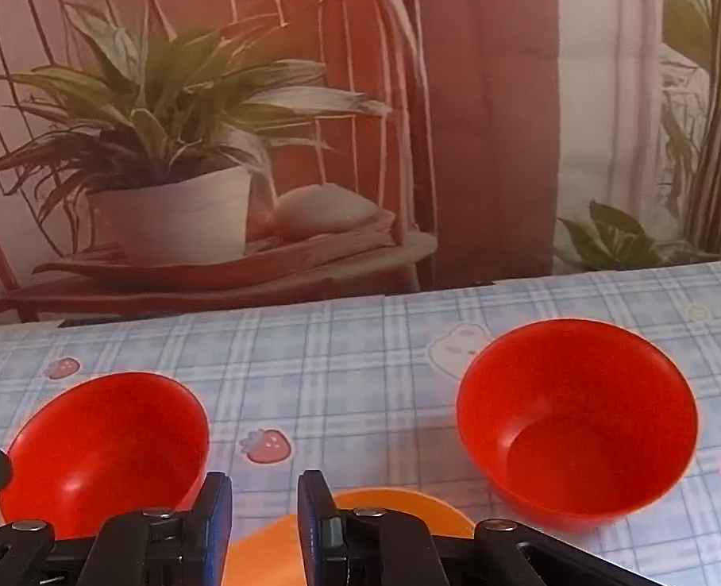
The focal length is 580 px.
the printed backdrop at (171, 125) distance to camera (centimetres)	44.1
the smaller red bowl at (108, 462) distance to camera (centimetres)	31.1
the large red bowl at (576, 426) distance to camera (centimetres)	30.4
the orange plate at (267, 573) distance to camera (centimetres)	22.4
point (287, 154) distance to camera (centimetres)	47.1
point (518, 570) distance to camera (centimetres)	7.4
